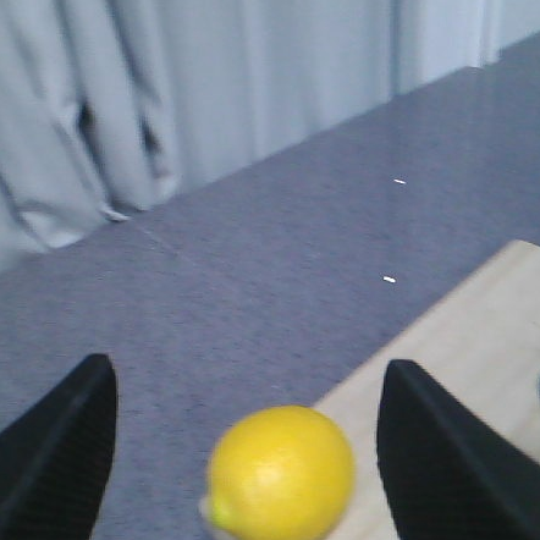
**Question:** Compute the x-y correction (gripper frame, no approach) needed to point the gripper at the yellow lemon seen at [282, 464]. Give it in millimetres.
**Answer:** Right 17 millimetres; down 139 millimetres.

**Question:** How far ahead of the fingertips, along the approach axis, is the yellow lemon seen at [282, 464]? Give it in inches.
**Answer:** Approx. 5 inches.

